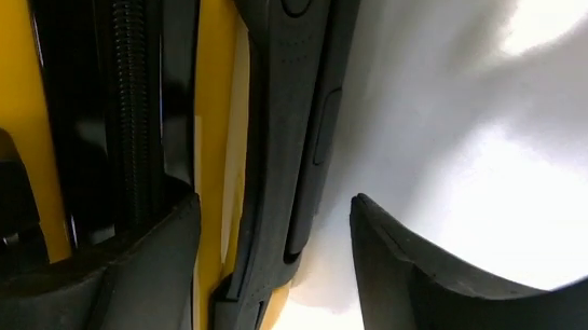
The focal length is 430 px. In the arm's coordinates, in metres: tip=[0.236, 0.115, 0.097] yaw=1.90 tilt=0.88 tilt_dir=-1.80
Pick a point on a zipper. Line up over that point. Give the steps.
Zipper: at (125, 54)
Spot straight below the gripper: (402, 135)
Offset right in the image ≈ -0.018 m
Offset up in the image ≈ 0.055 m
Image right, in the arm's axes = (cos(yaw), sin(yaw)) = (cos(1.90), sin(1.90)) = (-0.323, 0.946)
Image up, in the arm's axes = (-sin(yaw), cos(yaw)) = (-0.946, -0.323)
Move = offset right · image right + offset up · image up = -0.018 · (-0.323, 0.946) + 0.055 · (-0.946, -0.323) = (-0.046, -0.035) m
New position = tip + move = (0.236, 0.115) + (-0.046, -0.035) = (0.190, 0.080) m
Distance to move = √((-0.046)² + (-0.035)²) = 0.058 m
Lined up before moving (within 0.02 m)? 0.058 ≥ 0.02, so no
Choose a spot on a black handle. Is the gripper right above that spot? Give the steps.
Black handle: at (281, 108)
Spot straight below the gripper: (402, 135)
Offset right in the image ≈ -0.008 m
Offset up in the image ≈ 0.029 m
Image right, in the arm's axes = (cos(yaw), sin(yaw)) = (cos(1.90), sin(1.90)) = (-0.323, 0.946)
Image up, in the arm's axes = (-sin(yaw), cos(yaw)) = (-0.946, -0.323)
Move = offset right · image right + offset up · image up = -0.008 · (-0.323, 0.946) + 0.029 · (-0.946, -0.323) = (-0.025, -0.017) m
New position = tip + move = (0.236, 0.115) + (-0.025, -0.017) = (0.211, 0.098) m
Distance to move = √((-0.025)² + (-0.017)²) = 0.030 m
Lined up (within 0.02 m)? 0.030 ≥ 0.02, so no
